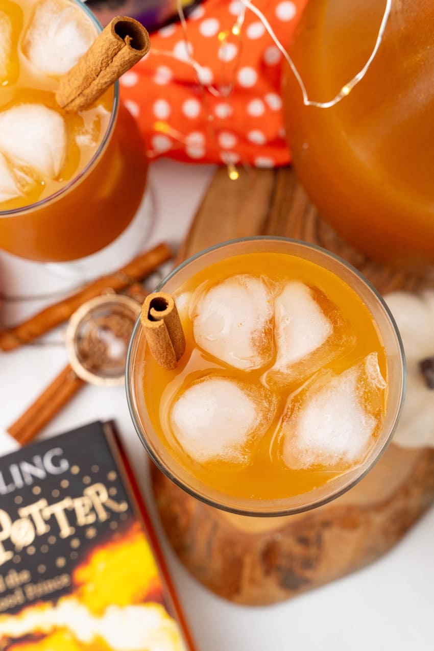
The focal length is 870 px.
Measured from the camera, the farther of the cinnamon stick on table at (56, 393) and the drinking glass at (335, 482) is the cinnamon stick on table.
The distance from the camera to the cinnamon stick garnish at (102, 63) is 9 inches.
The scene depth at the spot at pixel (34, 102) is 11 inches.
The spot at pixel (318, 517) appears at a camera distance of 13 inches.
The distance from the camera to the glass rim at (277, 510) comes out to 10 inches.
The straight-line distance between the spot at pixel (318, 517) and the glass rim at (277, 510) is 3 inches.
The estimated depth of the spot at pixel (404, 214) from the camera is 11 inches.
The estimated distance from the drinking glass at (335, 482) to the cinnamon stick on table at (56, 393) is 5 inches.
